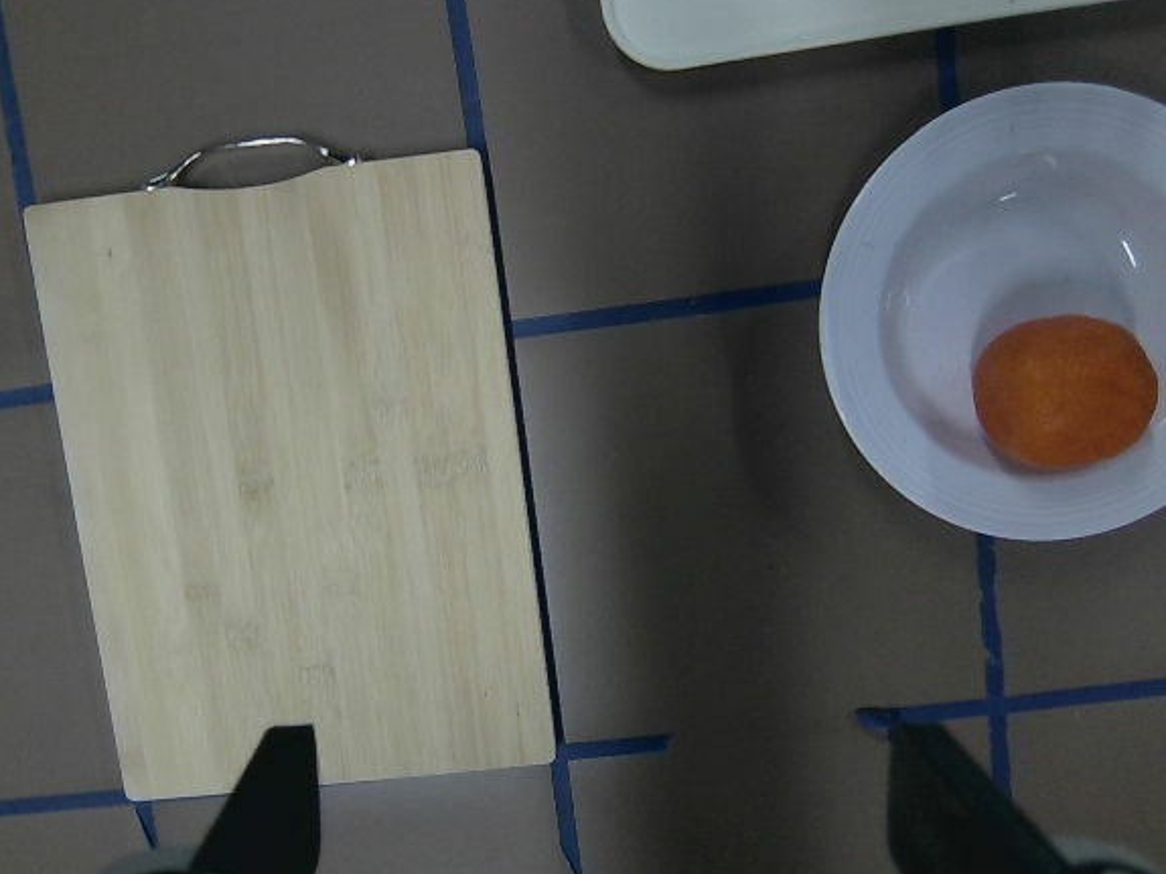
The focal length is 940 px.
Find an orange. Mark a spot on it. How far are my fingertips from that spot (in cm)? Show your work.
Where the fingertips would meet: at (595, 747), depth ~ 16.0 cm
Orange: at (1065, 386), depth ~ 42.9 cm
Forward = object depth - fingertip depth = 42.9 - 16.0 = 26.9 cm
Right of the fingertips ~ 23.5 cm
Down from the fingertips ~ -6.7 cm
Total distance = sqrt(forward**2 + right**2 + down**2) = sqrt(26.9**2 + 23.5**2 + (-6.7)**2) = 36.3 cm
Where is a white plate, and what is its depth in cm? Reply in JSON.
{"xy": [1018, 209], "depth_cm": 47.2}
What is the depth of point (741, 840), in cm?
53.1
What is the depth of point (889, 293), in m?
0.46
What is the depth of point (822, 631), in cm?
51.4
